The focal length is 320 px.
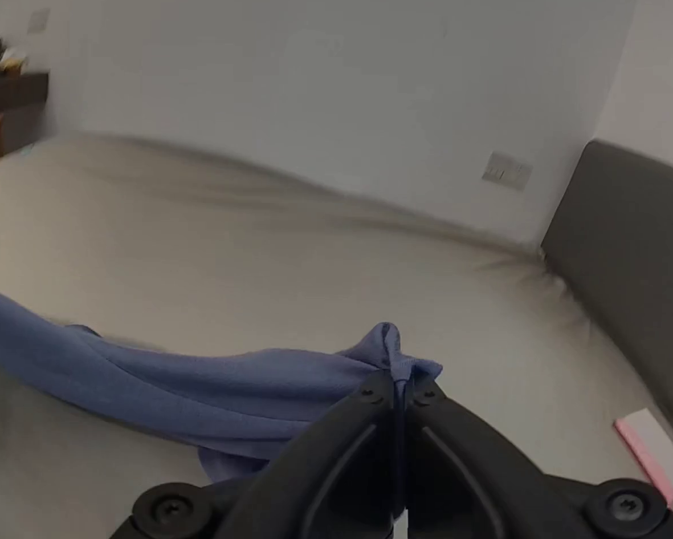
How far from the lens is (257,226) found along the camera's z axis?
0.758 m

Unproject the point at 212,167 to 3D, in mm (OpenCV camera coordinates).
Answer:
(-412, -317, 980)

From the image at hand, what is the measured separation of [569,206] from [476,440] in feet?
3.978

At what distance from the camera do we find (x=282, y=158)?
1059mm

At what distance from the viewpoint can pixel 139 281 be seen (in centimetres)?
49.7

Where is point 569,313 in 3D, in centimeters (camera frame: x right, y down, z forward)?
(63.2, 13.8, 73.5)

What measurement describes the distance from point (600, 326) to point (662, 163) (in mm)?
506

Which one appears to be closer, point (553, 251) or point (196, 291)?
point (196, 291)

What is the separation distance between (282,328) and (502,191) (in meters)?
0.940

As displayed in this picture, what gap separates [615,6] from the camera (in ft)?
1.933

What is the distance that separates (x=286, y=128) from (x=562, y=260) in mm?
1051

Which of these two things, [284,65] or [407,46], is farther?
[284,65]

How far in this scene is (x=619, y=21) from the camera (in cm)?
61.6

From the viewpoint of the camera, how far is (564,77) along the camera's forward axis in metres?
0.787

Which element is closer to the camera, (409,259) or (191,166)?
(409,259)

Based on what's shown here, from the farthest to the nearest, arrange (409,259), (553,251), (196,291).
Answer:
1. (553,251)
2. (409,259)
3. (196,291)

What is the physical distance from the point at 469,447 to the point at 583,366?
71.4 centimetres

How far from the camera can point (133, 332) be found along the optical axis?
410mm

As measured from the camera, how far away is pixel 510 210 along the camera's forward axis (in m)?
1.070

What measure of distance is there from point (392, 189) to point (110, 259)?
0.872 meters

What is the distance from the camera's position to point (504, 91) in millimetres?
857

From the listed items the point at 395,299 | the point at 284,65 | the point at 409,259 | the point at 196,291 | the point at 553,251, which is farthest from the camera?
the point at 553,251

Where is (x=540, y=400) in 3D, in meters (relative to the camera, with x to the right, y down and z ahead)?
(0.340, 0.237, 0.458)
